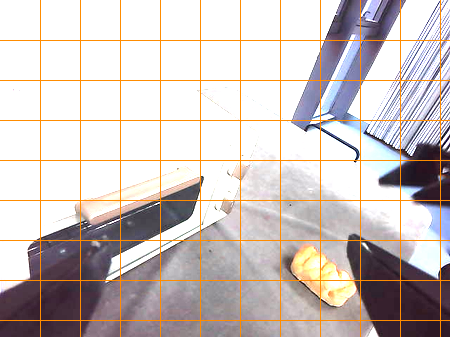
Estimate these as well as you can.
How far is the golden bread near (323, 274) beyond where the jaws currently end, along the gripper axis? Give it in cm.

31.6 cm

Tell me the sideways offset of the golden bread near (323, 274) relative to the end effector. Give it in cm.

14.7 cm to the right

